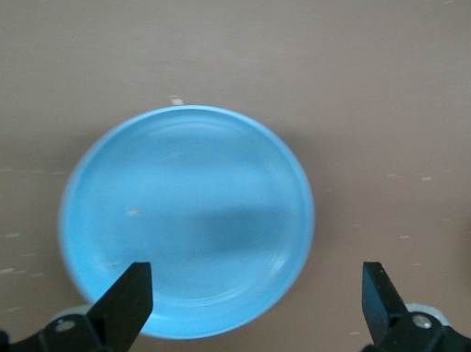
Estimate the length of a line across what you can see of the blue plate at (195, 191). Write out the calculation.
Physical size ≈ 20.1 cm
Edge pixels: (83, 157), (292, 282)
Size in pixels = √((292 - 83)² + (282 - 157)²) = 244 px
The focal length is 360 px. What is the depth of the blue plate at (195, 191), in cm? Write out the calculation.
Distance from the camera = focal length × physical size / size in pixels = 360 × 20.1 / 244 = 29.7 cm
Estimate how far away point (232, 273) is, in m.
0.321
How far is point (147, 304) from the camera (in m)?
0.146
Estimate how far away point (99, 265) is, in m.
0.291
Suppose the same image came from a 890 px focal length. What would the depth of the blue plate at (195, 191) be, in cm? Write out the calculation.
Distance from the camera = focal length × physical size / size in pixels = 890 × 20.1 / 244 = 73.3 cm
